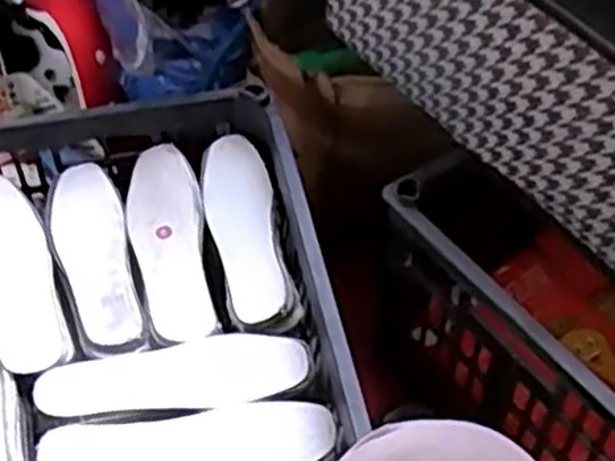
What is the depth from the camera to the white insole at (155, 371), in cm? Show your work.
Edges: (31, 401), (311, 354)
Actual size across the view ≈ 23.4 cm
Size in the image = sqrt((311 - 31)^2 + (401 - 354)^2) = 284 px
Focal length ≈ 880 px
Distance from the camera = focal length * actual size / size in the image = 880 * 23.4 / 284 = 72.5 cm
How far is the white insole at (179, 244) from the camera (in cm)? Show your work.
Edges: (153, 146), (184, 342)
Actual size across the view ≈ 18.4 cm
Size in the image = sqrt((184 - 153)^2 + (342 - 146)^2) = 198 px
Distance from the camera = focal length * actual size / size in the image = 880 * 18.4 / 198 = 81.8 cm
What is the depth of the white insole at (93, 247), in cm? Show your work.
Edges: (74, 165), (113, 354)
Actual size across the view ≈ 17.6 cm
Size in the image = sqrt((113 - 74)^2 + (354 - 165)^2) = 193 px
Distance from the camera = focal length * actual size / size in the image = 880 * 17.6 / 193 = 80.2 cm
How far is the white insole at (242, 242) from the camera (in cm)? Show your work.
Edges: (226, 135), (262, 326)
Actual size across the view ≈ 18.0 cm
Size in the image = sqrt((262 - 226)^2 + (326 - 135)^2) = 194 px
Distance from the camera = focal length * actual size / size in the image = 880 * 18.0 / 194 = 81.6 cm
